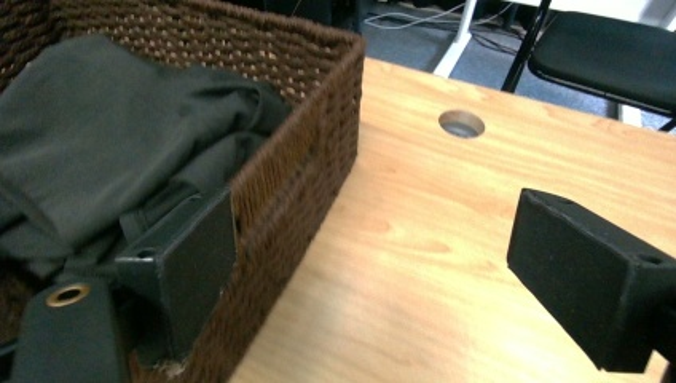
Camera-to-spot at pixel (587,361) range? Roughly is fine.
The depth is 22cm.

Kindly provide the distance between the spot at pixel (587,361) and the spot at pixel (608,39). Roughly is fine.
99cm or so.

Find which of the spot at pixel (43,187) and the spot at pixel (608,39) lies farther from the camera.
It would be the spot at pixel (608,39).

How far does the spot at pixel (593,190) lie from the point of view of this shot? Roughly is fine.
I'd say 32cm.

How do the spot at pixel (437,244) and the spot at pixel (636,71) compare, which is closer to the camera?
the spot at pixel (437,244)

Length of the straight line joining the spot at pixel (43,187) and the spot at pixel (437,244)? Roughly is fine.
They're about 32cm apart.

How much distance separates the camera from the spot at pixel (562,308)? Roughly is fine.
Depth: 8cm.

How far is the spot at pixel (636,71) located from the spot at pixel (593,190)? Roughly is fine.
Estimated: 70cm.

